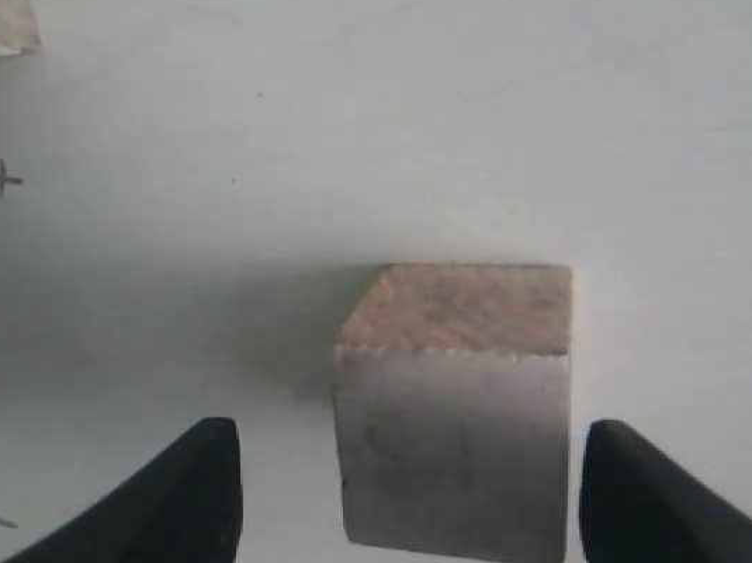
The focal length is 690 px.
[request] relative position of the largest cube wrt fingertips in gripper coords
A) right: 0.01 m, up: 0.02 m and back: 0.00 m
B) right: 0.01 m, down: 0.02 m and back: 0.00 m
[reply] A) right: 0.01 m, up: 0.02 m and back: 0.00 m
